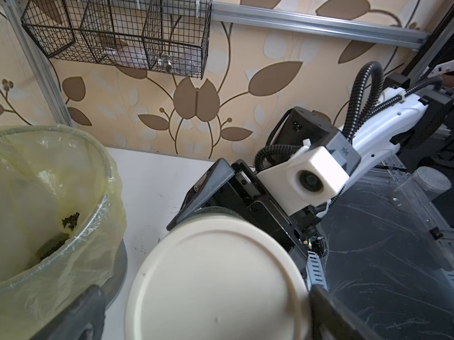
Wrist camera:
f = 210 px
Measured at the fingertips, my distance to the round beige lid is 0.7 cm.
